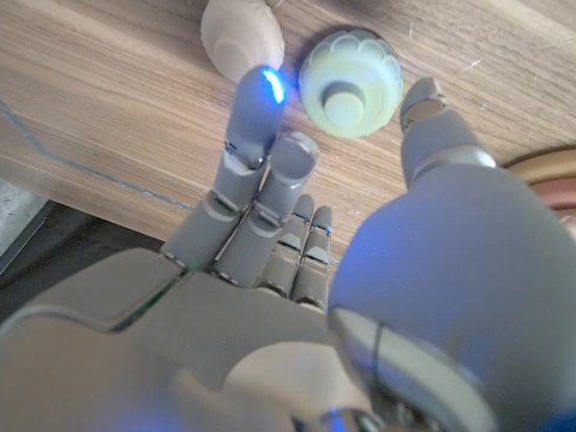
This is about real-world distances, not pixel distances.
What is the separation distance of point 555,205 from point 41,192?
0.83 meters

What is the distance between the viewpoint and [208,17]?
149 millimetres

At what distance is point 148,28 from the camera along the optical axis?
18.4cm

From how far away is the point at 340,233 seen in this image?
356mm

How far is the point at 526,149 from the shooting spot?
17.9 cm

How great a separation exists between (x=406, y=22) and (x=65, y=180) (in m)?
0.57

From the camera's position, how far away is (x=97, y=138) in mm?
325

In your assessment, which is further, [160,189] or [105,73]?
[160,189]

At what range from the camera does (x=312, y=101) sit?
0.560ft

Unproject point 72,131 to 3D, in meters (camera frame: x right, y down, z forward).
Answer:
(-0.262, -0.095, 0.328)

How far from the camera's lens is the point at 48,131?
345 mm

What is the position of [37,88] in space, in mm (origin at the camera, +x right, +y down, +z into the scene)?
(-253, -119, 273)

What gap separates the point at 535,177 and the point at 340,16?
0.16 metres

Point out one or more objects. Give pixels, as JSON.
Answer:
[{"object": "green ring", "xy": [352, 84]}]

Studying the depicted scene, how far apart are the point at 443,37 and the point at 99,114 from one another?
0.31 metres

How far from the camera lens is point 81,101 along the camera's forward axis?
272mm

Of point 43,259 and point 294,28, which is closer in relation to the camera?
point 294,28

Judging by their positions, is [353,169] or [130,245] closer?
[353,169]
